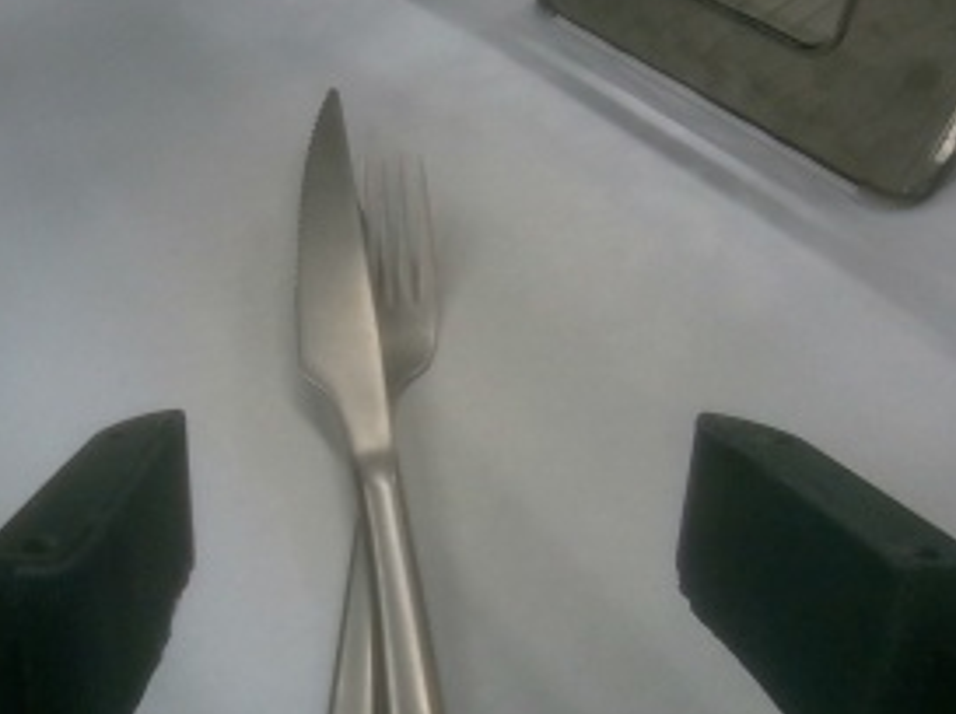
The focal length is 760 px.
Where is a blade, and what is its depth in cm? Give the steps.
Location: (334, 288)
Edge pixels: (297, 275), (367, 266)
Apparent span = √((367 − 297)² + (275 − 266)²) = 71 px
Actual span ≈ 1.8 cm
Depth = focal length × actual span ÷ apparent span = 760 × 1.8 ÷ 71 = 19.3 cm
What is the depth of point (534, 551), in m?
0.173
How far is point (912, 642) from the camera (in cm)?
6.6
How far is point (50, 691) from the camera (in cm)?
6.6
